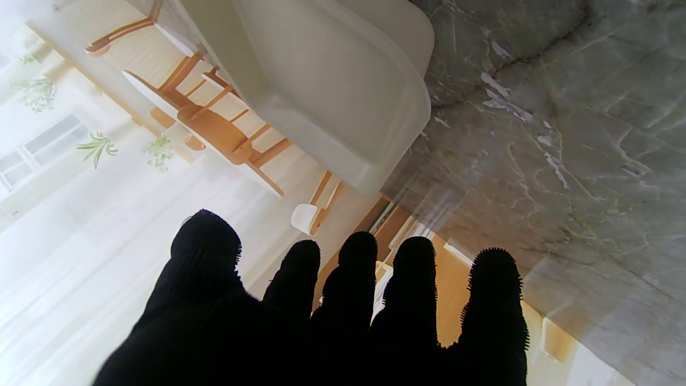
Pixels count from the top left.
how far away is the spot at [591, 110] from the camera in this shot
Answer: Approximately 126 millimetres.
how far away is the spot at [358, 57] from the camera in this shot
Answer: Approximately 207 millimetres.
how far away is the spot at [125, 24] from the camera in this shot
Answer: Approximately 595 millimetres.
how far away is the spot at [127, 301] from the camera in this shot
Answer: Approximately 411 millimetres.
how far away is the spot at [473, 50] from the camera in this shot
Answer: Approximately 142 millimetres.
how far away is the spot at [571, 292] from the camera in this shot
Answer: Approximately 311 millimetres.
